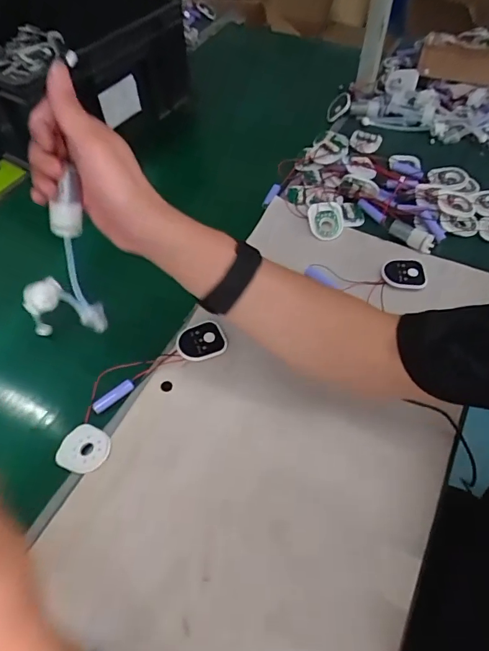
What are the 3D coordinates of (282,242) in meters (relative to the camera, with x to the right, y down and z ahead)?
(0.056, -0.122, 0.646)

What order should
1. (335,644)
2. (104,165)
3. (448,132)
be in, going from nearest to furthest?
(104,165)
(335,644)
(448,132)

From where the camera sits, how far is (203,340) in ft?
1.750

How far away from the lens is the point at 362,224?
660 mm

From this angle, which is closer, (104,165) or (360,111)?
(104,165)

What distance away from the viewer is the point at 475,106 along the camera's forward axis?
2.583 ft

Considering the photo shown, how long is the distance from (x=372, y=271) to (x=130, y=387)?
0.359 metres

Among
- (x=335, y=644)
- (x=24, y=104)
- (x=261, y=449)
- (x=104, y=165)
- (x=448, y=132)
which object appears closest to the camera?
(x=104, y=165)

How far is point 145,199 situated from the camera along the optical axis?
0.347m

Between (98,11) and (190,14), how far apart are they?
32.6cm

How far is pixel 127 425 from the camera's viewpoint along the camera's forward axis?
48.4 cm

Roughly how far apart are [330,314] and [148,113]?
0.630 meters

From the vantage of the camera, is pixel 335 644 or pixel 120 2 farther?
pixel 120 2

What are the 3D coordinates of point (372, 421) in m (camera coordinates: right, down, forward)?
(0.146, 0.110, 0.502)

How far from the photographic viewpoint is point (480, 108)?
0.782m

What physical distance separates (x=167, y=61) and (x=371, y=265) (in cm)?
53.3

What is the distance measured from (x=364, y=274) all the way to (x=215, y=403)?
274mm

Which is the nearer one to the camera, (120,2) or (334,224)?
(334,224)

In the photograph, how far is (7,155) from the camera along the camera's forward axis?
769 mm

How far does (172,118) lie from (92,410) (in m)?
0.631

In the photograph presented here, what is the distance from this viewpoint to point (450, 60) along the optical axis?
76.4 cm

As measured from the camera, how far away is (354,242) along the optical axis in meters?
0.646

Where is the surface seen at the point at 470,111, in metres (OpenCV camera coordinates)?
(0.405, -0.384, 0.785)
